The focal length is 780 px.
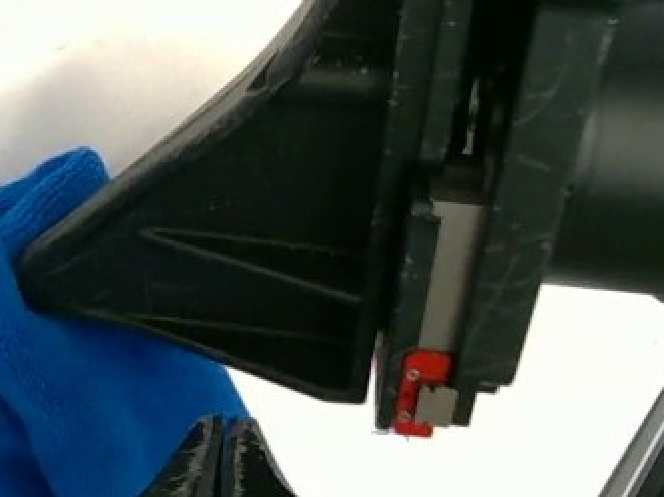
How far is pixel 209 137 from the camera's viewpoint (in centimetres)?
14.0

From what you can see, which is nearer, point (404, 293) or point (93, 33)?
point (404, 293)

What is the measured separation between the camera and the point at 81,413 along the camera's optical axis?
174 millimetres

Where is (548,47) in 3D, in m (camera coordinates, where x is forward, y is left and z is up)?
(0.108, -0.029, 0.027)

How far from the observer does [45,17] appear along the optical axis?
0.203 metres

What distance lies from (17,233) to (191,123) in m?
0.050

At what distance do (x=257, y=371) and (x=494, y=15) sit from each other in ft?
0.266

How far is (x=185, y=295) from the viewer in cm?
16.0

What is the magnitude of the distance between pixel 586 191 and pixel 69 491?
129mm

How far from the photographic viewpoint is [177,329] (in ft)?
0.534

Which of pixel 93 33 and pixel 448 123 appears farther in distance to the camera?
pixel 93 33

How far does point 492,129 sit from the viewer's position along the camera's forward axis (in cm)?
12.6

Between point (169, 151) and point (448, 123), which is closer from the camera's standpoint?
point (448, 123)

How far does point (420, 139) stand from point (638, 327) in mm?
394

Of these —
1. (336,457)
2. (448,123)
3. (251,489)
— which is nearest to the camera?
(251,489)

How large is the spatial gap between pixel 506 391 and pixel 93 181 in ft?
0.775

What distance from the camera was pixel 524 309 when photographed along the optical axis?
0.130m

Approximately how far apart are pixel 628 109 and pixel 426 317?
0.149 ft

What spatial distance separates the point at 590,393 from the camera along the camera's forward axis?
0.425 metres

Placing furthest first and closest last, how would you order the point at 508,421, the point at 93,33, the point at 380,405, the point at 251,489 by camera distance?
the point at 508,421
the point at 93,33
the point at 380,405
the point at 251,489

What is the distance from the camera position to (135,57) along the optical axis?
0.223 m

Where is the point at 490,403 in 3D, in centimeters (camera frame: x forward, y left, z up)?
(35.1, -7.0, -7.0)

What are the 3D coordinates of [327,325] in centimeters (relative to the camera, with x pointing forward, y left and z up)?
(15.3, 0.1, -1.5)
